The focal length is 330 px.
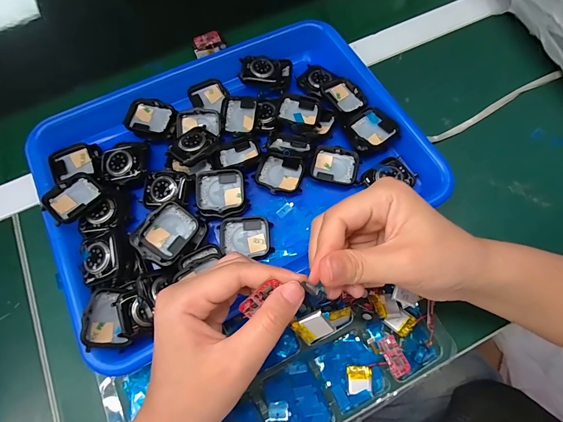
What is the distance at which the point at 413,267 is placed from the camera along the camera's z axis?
179 millimetres

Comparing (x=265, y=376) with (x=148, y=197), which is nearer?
(x=265, y=376)

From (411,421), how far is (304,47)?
0.468 meters

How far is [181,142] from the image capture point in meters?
0.298

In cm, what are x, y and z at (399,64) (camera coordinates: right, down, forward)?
(13.5, -16.8, 37.3)

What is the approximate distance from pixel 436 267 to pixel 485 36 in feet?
1.178

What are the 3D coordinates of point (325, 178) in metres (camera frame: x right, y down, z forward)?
(0.040, -0.030, 0.301)

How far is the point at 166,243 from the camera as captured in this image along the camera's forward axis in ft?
0.886

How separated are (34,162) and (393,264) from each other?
1.018ft

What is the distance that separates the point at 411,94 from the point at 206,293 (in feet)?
1.018

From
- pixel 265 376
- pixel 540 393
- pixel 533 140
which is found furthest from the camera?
pixel 540 393

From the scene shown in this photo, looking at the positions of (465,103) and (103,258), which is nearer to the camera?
(103,258)

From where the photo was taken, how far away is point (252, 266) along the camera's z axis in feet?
0.609

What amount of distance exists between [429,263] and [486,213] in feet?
0.918

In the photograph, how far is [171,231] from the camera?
27.3 cm

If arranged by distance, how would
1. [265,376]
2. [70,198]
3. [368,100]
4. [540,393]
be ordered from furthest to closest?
[540,393] → [368,100] → [70,198] → [265,376]

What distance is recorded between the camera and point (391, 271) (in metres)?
0.179

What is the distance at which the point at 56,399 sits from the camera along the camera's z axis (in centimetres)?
26.6

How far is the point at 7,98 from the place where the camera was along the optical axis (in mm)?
1604

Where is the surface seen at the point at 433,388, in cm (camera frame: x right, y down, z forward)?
(19.1, 22.3, 40.8)

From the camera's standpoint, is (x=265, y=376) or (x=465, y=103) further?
(x=465, y=103)

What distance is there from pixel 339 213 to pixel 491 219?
30.3 centimetres

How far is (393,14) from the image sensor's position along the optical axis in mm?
962
